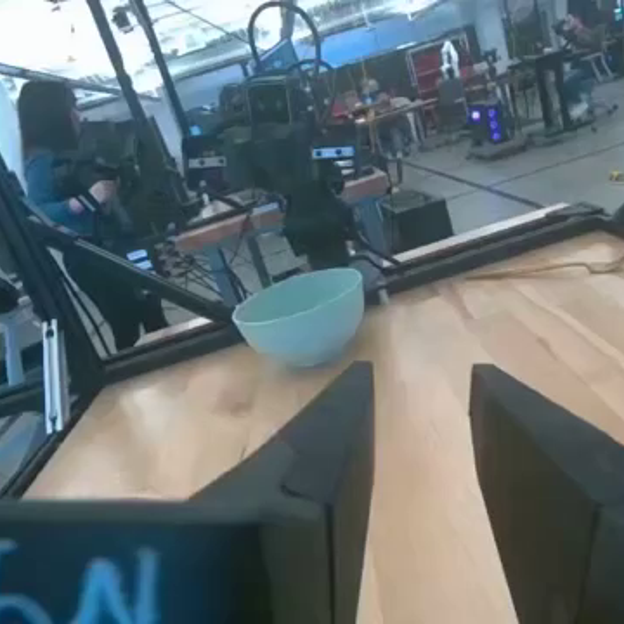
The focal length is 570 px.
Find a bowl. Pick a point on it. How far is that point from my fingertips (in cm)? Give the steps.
Where the fingertips would meet: at (423, 409), depth ≈ 10.9 cm
Bowl: at (297, 321), depth ≈ 57.0 cm
Forward = object depth − fingertip depth = 57.0 − 10.9 = 46.1 cm
Right of the fingertips ≈ -8.2 cm
Down from the fingertips ≈ -1.0 cm
Straight-line distance = √(forward² + right² + down²) = √(46.1² + (-8.2)² + (-1.0)²) = 46.8 cm
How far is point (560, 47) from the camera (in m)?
4.749
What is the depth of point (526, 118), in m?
4.859
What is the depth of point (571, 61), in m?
4.783
